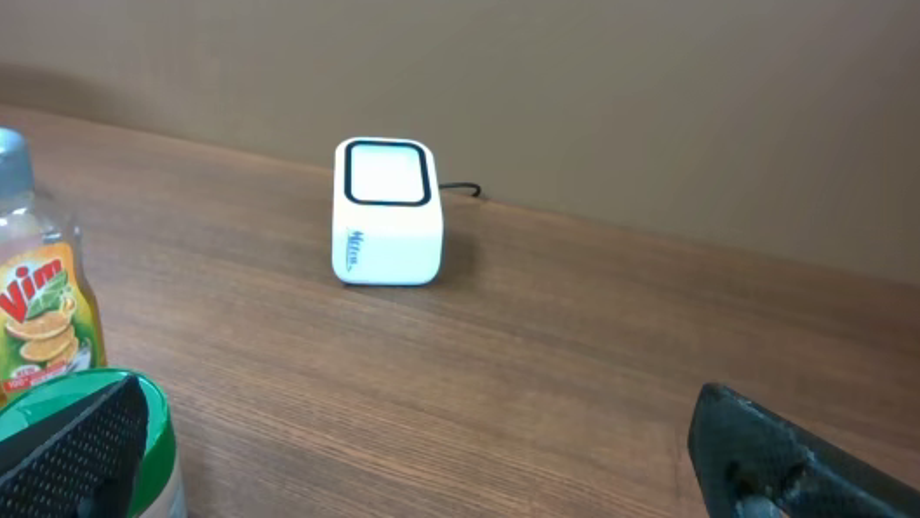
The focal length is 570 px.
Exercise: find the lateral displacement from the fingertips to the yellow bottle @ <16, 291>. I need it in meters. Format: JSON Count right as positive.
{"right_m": -0.193}

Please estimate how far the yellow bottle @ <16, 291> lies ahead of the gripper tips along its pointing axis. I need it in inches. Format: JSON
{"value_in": 6.0}

